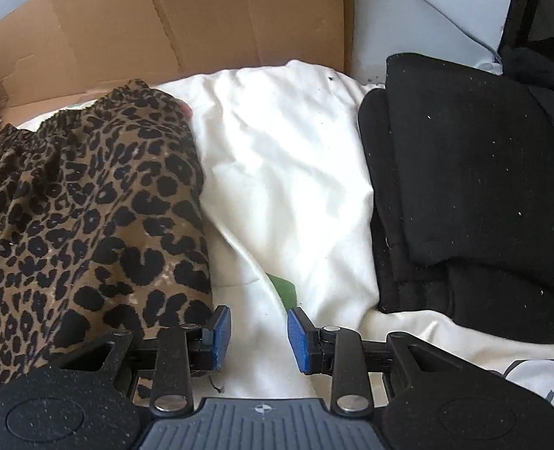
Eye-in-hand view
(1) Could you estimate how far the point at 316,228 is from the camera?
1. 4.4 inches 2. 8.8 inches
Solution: 2.
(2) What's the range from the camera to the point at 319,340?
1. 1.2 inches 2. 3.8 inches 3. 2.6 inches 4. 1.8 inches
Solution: 2.
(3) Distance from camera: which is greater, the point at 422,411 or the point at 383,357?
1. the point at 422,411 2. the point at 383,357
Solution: 2.
